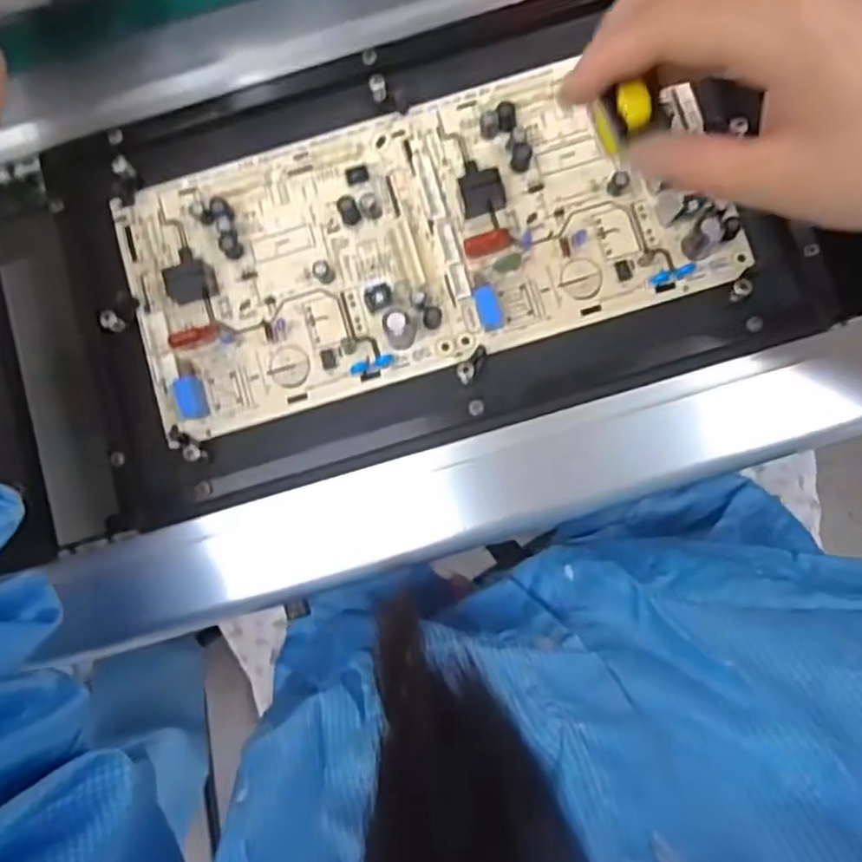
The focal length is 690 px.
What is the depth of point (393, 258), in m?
0.320
